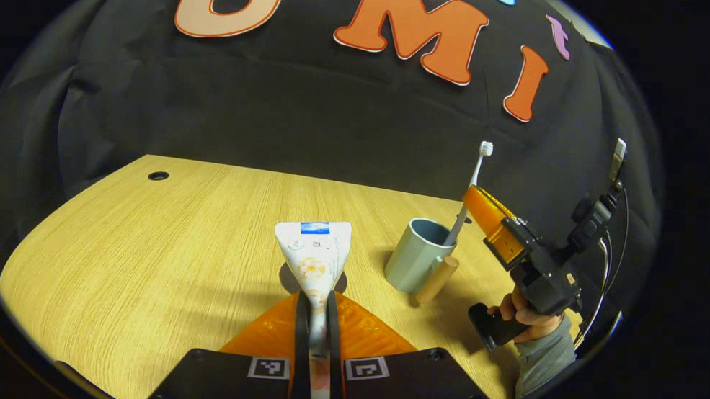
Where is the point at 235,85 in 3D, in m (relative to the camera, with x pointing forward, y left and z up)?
(0.427, 0.269, 0.310)

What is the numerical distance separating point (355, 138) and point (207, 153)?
400mm

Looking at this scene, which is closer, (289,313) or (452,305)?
(289,313)

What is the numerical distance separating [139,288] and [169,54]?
594 mm

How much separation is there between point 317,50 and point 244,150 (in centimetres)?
34.3

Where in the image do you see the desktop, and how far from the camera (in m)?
[158, 256], 0.239 m

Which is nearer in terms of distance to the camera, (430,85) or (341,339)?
(341,339)

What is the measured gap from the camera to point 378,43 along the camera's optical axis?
42.6cm

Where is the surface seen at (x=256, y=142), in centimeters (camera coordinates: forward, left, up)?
(53.0, 24.5, 16.7)

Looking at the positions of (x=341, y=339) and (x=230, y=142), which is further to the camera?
(x=230, y=142)

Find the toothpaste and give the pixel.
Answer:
[314, 253]

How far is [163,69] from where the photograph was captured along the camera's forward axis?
0.334 m

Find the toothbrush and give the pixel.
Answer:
(459, 223)

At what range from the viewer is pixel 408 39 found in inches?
16.68

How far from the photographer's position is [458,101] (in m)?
0.565

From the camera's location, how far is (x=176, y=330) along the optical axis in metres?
0.161

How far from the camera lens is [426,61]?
47.1 cm

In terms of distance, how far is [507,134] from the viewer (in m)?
0.654

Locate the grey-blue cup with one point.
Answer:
(417, 254)

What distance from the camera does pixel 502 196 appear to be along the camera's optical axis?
78.2cm

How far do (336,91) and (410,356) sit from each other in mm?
563
